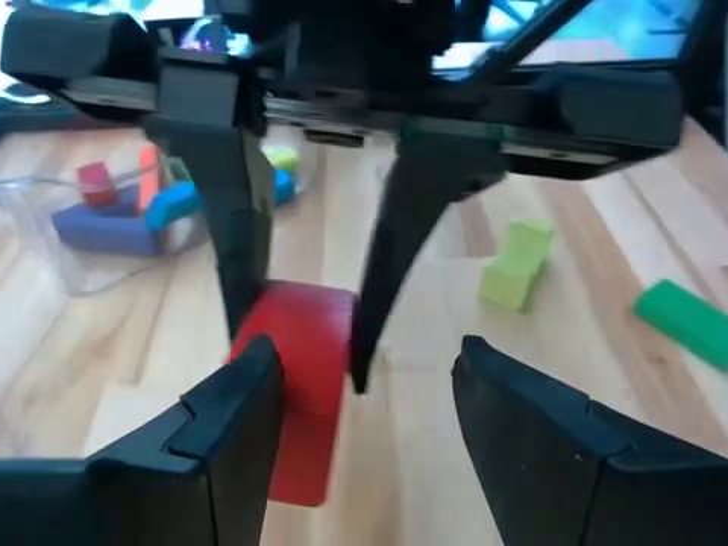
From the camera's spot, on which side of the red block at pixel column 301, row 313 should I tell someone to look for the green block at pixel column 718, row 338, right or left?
right
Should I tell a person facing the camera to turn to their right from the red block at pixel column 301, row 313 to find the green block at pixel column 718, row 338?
no
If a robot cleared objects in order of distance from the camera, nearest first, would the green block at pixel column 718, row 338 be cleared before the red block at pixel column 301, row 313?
no
